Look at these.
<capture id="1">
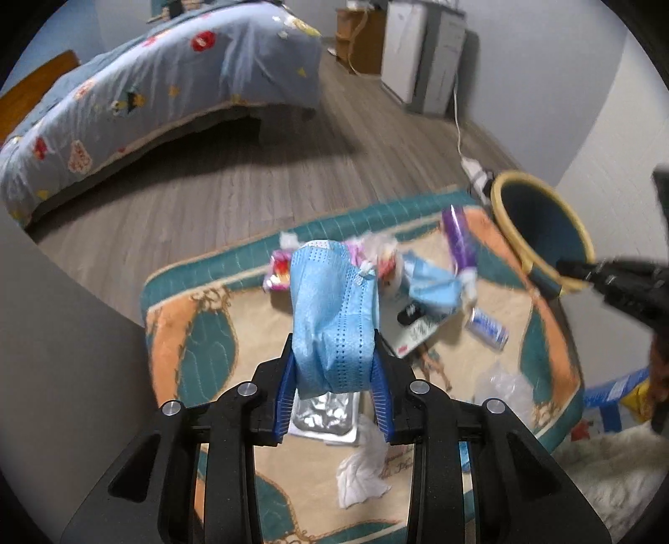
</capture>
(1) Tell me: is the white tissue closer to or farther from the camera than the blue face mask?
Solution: farther
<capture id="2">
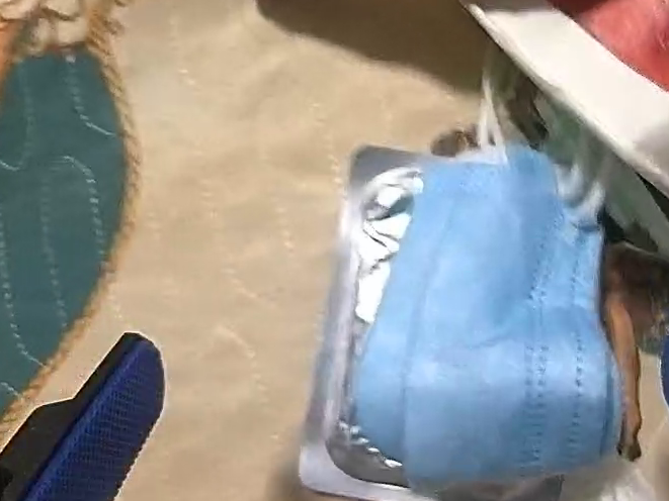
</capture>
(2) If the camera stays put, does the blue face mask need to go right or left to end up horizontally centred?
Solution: left
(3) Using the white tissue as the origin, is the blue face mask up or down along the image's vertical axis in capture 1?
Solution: up
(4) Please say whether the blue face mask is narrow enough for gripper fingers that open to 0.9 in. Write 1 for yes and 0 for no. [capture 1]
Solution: 0
